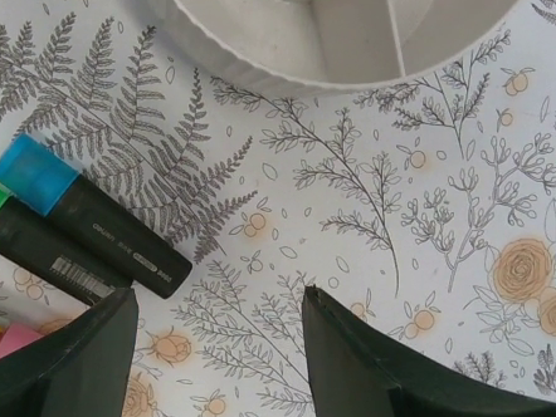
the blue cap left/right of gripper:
left
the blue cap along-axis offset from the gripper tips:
8.9 centimetres
